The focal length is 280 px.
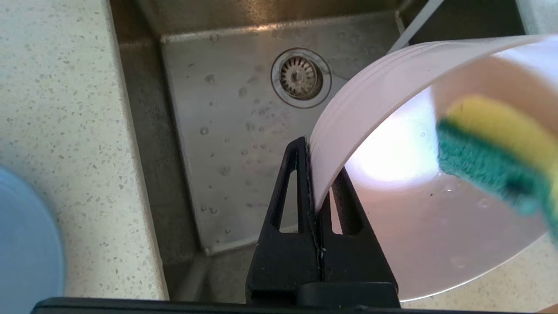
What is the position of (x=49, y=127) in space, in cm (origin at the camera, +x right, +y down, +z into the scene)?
(-20.1, -2.9, 24.5)

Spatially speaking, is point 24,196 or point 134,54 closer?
point 24,196

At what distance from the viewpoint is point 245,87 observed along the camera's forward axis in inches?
20.05

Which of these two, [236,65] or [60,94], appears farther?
[236,65]

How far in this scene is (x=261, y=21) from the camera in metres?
0.52

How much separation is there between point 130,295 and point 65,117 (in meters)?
0.17

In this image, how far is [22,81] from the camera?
0.25 metres

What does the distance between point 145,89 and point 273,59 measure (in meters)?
0.26

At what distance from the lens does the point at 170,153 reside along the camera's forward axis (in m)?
0.41

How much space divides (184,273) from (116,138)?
0.17 m

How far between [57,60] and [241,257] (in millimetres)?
345

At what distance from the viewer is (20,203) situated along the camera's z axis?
0.726 feet

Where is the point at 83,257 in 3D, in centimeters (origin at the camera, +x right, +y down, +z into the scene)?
(-16.4, 8.2, 23.5)

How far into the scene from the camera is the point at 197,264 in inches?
16.12

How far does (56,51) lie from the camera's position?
0.26 meters

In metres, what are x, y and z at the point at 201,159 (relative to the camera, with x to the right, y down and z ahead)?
(-0.130, -0.002, 0.476)

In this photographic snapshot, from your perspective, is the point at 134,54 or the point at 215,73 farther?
the point at 215,73

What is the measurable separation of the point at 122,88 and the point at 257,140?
262 mm

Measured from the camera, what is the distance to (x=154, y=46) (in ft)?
1.51

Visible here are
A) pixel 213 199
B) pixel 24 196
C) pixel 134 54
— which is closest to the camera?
pixel 24 196

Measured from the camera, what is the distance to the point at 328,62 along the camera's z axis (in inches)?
21.44

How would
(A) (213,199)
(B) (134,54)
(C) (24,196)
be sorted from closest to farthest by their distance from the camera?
(C) (24,196)
(B) (134,54)
(A) (213,199)

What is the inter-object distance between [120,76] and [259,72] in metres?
0.29
